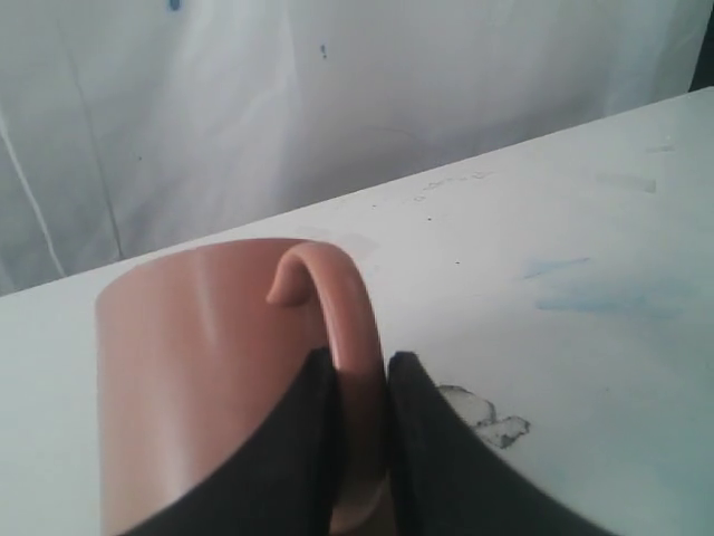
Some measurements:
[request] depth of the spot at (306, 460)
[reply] roughly 75 millimeters
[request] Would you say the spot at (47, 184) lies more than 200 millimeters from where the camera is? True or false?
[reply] true
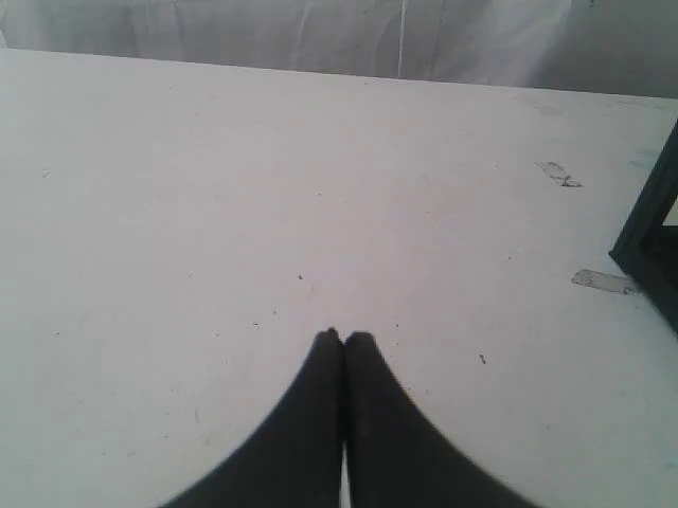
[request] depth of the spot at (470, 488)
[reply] roughly 62 millimeters
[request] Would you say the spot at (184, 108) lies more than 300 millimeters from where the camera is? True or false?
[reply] true
